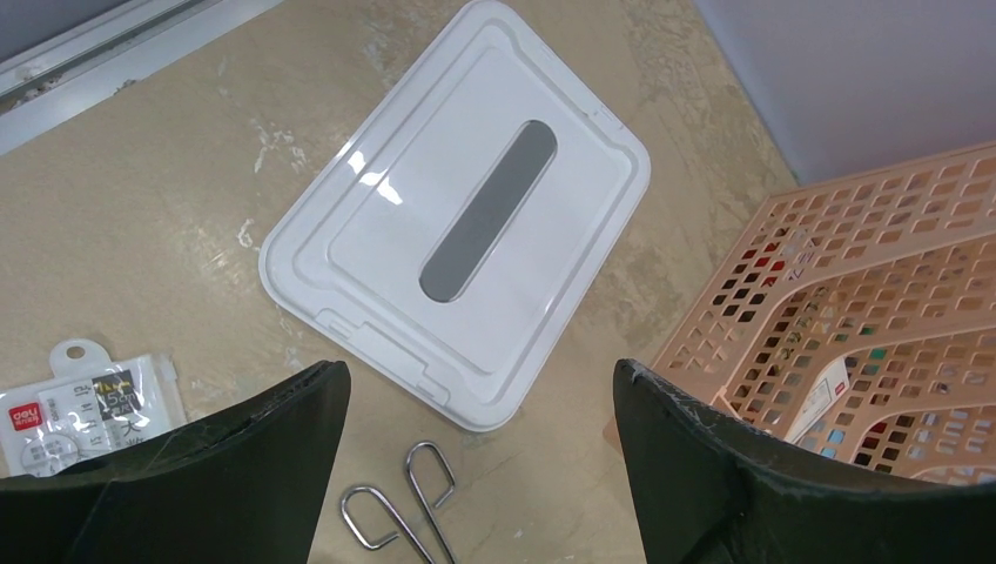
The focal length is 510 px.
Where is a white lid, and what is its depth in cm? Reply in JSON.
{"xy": [468, 205], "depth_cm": 37.6}
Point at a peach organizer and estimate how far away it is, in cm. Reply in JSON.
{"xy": [848, 264], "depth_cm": 38.0}
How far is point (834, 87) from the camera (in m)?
0.489
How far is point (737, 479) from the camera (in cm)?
7.2
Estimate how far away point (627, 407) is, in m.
0.133
